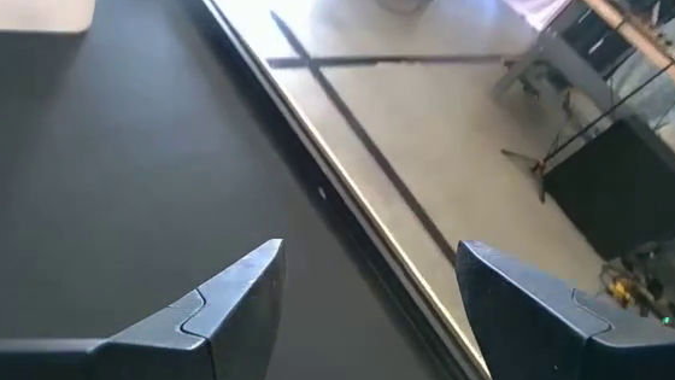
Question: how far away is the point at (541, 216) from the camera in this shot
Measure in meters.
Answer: 2.15 metres

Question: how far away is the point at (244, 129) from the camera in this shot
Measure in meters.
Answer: 0.38 metres

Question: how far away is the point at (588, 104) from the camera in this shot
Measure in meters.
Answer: 2.47 metres

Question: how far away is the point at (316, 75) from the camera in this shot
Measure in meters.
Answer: 2.03 metres

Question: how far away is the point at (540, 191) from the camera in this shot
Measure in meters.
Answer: 2.31 metres

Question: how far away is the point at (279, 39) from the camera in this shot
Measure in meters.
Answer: 2.07 metres

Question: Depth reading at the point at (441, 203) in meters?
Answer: 1.85 metres

